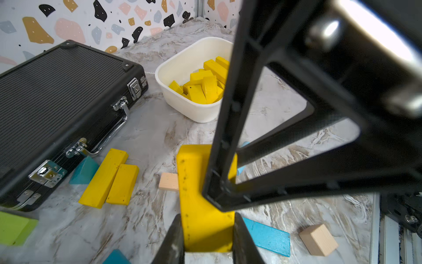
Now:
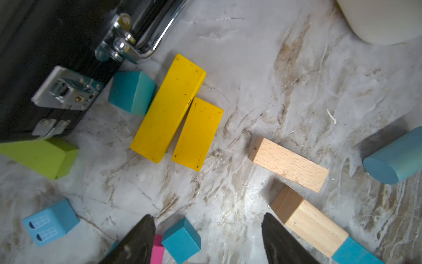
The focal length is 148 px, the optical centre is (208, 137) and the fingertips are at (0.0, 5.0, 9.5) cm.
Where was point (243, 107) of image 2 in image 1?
[151, 163]
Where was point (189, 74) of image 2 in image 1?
[116, 155]
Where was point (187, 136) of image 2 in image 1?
[116, 184]
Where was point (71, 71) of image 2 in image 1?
[51, 162]
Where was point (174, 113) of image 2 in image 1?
[108, 174]
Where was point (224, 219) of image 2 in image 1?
[150, 240]
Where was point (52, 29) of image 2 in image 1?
[49, 146]
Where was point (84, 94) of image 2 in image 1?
[55, 173]
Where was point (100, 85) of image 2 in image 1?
[65, 172]
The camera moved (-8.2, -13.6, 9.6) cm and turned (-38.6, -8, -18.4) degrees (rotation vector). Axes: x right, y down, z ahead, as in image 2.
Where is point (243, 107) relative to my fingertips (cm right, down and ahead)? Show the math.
In image 1: (151, 163)
Lens distortion: small
Corrected for the turn = (151, 163) rotated by (38.6, 8, 18.4) degrees = (179, 39)
Shift in y = 39 - 107 = -68 px
Pixels from centre = 39 - 137 = -98 px
Depth = (focal length * move down - pixels from centre * move ahead) / shift = (148 * (-13.6) - (-98) * 9.6) / (-68) = (-2012.8 - (-940.8)) / (-68) = -1072 / (-68) = 15.8 cm
Right of the camera ≈ 3.7 cm
Down from the camera ≈ -2.9 cm
Offset = (right, down, depth) - fingertips = (3.7, -2.9, 15.8) - (0.0, 5.0, 9.5) = (3.7, -7.9, 6.3) cm
If I closed now, would that point be between the fingertips? no
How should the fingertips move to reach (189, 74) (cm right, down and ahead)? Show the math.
In image 1: (116, 155)
Lens distortion: small, but non-square pixels can throw off triangulation
Depth ≈ 12.8 cm
Right of the camera ≈ -1.7 cm
Down from the camera ≈ -5.0 cm
Offset = (right, down, depth) - fingertips = (-1.7, -5.0, 12.8) - (0.0, 5.0, 9.5) = (-1.7, -10.0, 3.3) cm
If I closed now, would that point be between the fingertips? no
